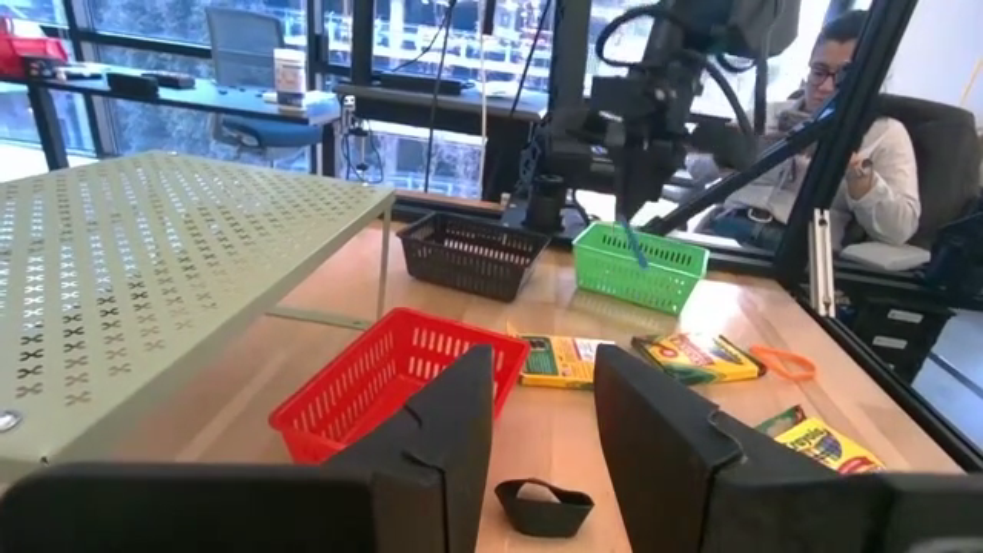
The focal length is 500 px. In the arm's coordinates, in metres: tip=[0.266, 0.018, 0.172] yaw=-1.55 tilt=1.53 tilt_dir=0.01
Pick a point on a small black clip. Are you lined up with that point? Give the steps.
Small black clip: at (546, 504)
Spot straight below the gripper: (505, 547)
Offset right in the image: about 0.041 m
Offset up in the image: about 0.120 m
Image right, in the arm's axes = (cos(yaw), sin(yaw)) = (cos(-1.55), sin(-1.55)) = (0.021, -1.000)
Image up, in the arm's axes = (-sin(yaw), cos(yaw)) = (1.000, 0.021)
Move = offset right * image right + offset up * image up = 0.041 * (0.021, -1.000) + 0.120 * (1.000, 0.021) = (0.121, -0.038) m
New position = tip + move = (0.266, 0.018) + (0.121, -0.038) = (0.387, -0.020) m
Length of the move = sqrt(0.121^2 + (-0.038)^2) = 0.127 m
Lined up (within 0.02 m)? 0.127 >= 0.02, so no
